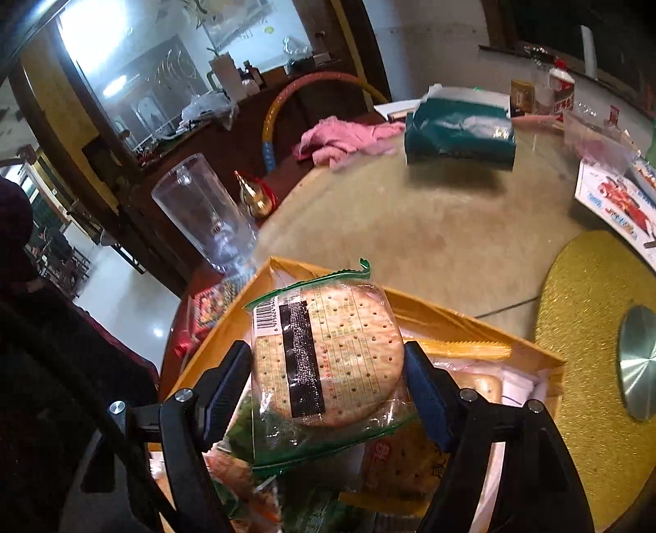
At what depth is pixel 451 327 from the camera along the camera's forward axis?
0.136m

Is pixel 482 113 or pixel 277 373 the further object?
pixel 482 113

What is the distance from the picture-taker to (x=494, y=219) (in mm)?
238

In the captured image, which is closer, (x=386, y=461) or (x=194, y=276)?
(x=386, y=461)

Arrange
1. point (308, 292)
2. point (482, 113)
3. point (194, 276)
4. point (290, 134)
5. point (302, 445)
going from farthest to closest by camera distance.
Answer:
point (290, 134) → point (194, 276) → point (482, 113) → point (308, 292) → point (302, 445)

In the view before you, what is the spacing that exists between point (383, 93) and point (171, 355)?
1.676 m

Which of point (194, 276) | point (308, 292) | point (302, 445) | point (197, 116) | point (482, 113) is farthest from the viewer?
point (197, 116)

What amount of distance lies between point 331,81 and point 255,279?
127.5 centimetres

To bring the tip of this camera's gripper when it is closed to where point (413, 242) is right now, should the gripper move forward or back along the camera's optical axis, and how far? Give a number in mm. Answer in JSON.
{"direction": "forward", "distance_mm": 128}

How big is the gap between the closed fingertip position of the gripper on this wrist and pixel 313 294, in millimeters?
29

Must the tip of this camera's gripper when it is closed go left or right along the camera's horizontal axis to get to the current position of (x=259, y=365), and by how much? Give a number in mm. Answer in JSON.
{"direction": "left", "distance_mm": 32}

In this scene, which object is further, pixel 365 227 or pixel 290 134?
pixel 290 134

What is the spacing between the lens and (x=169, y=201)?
0.239 m

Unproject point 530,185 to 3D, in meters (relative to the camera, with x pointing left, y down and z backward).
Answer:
(-0.283, -0.127, -0.246)

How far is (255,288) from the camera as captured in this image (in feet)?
0.633

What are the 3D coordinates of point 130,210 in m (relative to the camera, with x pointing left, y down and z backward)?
(0.799, -0.276, -0.784)

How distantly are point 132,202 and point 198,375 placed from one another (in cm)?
98.8

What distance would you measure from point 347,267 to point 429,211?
12.1 cm

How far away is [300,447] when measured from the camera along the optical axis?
0.294 ft

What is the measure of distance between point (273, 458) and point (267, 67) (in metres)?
1.331

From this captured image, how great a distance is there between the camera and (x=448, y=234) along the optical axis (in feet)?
0.814

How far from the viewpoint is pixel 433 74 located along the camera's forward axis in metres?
1.057

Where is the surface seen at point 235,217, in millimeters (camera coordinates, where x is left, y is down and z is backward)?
(112, -75, -297)

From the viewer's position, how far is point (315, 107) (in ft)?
3.404

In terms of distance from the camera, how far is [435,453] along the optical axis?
0.089 metres

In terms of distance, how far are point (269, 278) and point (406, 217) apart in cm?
17.7

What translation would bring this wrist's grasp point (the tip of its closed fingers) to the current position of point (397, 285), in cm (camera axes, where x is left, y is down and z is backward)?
(-6.7, -2.9, -10.5)
